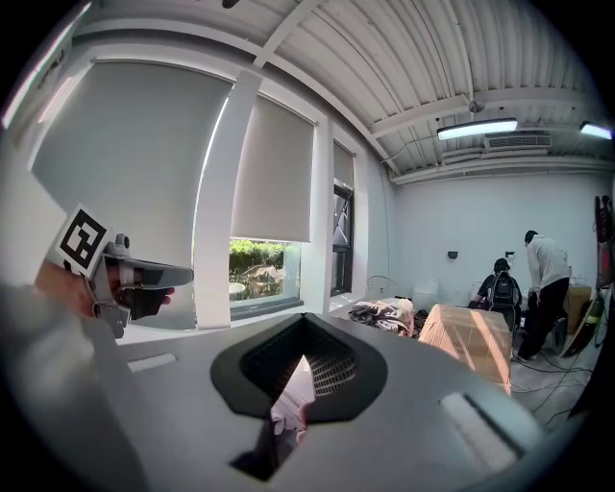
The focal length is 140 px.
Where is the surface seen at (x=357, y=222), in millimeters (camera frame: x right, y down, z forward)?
(757, -309, 2036)

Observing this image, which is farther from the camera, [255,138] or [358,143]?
[358,143]

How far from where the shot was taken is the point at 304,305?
4.984 ft

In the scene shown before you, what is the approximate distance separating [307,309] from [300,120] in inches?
82.50

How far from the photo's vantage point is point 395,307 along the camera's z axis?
938 millimetres

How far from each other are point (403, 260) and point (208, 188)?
3.473 m

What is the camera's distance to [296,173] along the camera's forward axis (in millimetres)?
1355

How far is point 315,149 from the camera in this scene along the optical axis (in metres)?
1.489

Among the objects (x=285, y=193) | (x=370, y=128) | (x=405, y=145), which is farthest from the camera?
(x=405, y=145)

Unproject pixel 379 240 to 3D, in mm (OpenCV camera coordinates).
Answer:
(1165, -47, 2172)

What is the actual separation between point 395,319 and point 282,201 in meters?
1.294

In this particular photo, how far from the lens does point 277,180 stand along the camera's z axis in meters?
1.219

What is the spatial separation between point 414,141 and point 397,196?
1.342 meters

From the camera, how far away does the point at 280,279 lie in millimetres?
1489

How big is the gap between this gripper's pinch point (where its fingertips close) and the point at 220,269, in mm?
853

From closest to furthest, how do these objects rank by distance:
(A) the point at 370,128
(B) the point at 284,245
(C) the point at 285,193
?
(C) the point at 285,193
(B) the point at 284,245
(A) the point at 370,128

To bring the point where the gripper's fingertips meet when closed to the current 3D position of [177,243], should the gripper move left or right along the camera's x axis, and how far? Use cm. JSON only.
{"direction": "left", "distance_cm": 80.0}

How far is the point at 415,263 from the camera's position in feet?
8.574

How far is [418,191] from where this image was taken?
260.0 cm

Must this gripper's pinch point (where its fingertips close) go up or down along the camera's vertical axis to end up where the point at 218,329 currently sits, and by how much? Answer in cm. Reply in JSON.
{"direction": "down", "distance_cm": 49.0}

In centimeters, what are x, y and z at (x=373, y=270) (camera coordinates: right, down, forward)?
(100.1, 39.8, 202.7)

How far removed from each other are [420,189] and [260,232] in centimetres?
335.6

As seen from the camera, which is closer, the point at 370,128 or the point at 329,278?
the point at 329,278

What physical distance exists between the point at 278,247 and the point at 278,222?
0.329 metres

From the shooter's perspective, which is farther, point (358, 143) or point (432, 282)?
point (432, 282)

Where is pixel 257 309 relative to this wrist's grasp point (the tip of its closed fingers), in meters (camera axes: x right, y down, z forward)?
(-0.443, 0.559, 1.134)

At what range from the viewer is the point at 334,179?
1.801 m
